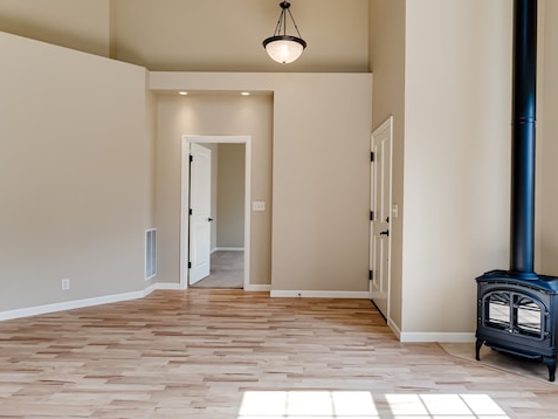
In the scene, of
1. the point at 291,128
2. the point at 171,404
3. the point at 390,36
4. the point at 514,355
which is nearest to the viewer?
the point at 171,404

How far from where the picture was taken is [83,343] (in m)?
3.69

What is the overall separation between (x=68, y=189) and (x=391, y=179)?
3733 millimetres

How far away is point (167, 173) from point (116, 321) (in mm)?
2286

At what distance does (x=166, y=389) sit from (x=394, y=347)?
1975 mm

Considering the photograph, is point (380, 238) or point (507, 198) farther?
point (380, 238)

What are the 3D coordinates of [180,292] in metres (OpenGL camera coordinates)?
(-1.39, -1.17, -5.76)

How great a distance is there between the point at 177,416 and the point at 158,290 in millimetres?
3538

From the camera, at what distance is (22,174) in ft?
14.8

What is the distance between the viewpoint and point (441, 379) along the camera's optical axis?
2.91 metres

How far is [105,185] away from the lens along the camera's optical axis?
5.10 metres

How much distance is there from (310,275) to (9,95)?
410 cm

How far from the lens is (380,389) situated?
2.77 meters

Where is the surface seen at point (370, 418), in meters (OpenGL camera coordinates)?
(0.55, -1.25, -2.40)

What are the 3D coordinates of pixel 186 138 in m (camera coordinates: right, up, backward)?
(-1.34, 1.04, -5.87)

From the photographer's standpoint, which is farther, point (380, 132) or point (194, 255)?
point (194, 255)

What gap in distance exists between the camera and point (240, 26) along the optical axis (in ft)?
18.8

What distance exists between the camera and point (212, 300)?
209 inches

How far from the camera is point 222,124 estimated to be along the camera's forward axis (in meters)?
5.85

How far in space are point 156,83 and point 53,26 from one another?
4.56 feet

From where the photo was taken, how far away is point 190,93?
564 centimetres

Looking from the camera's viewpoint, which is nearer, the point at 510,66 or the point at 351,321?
the point at 510,66

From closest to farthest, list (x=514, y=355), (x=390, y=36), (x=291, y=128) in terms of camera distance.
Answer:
(x=514, y=355) → (x=390, y=36) → (x=291, y=128)
